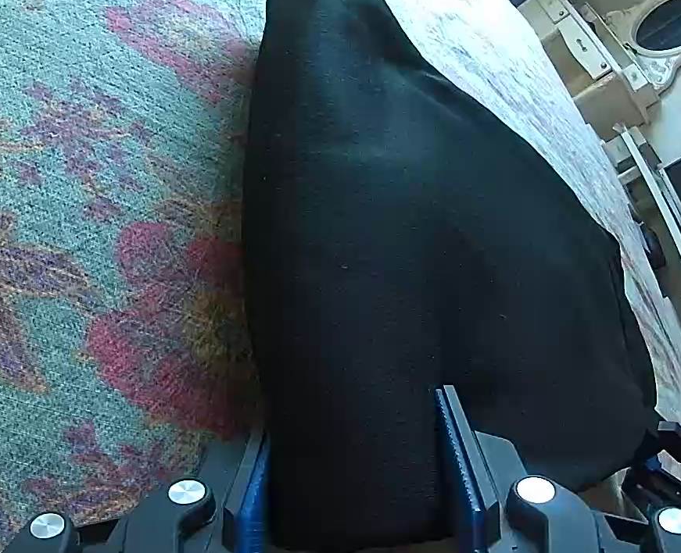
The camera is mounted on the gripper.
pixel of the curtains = Not in frame.
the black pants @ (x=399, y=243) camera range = 135 mm.
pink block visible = No.
